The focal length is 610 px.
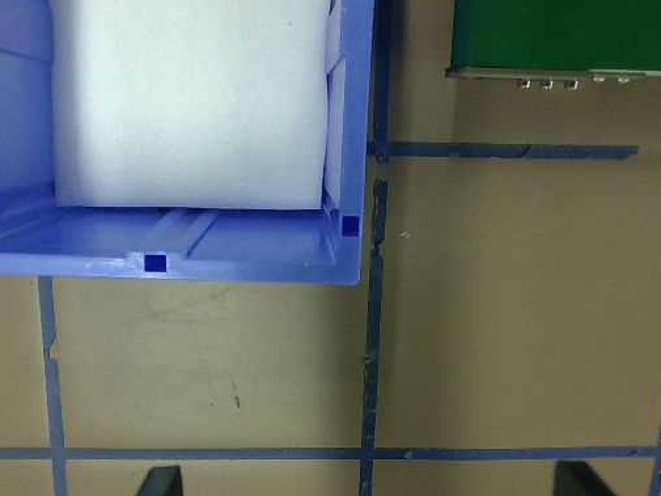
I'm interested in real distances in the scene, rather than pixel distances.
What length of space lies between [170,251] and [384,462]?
275mm

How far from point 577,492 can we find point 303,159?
294 mm

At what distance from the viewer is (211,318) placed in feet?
1.466

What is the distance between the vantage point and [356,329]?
45.4 cm

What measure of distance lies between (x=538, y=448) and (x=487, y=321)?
117 mm

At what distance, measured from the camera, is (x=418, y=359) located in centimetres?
46.1

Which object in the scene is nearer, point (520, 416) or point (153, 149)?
point (153, 149)

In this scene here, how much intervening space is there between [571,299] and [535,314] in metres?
0.028

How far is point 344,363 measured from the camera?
459 millimetres

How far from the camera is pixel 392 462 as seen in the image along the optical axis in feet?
1.571

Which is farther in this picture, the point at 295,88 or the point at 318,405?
the point at 318,405

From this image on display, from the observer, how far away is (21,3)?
13.19 inches

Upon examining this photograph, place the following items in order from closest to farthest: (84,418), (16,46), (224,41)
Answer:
(16,46), (224,41), (84,418)

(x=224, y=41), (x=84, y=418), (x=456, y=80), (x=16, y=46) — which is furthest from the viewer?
(x=84, y=418)

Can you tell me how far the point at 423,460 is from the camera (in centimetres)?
47.9

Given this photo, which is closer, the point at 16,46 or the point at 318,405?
the point at 16,46

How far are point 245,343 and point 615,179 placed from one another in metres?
0.294

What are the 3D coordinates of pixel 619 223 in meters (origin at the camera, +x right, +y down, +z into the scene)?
(0.210, -0.018, 0.445)

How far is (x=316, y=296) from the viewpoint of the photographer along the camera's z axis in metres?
0.447

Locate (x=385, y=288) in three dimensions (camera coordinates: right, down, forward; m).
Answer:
(0.041, 0.030, 0.448)

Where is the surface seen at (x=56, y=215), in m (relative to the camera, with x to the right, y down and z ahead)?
(-0.172, -0.021, 0.378)

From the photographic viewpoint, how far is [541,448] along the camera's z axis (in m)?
0.482

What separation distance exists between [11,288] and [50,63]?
0.553ft
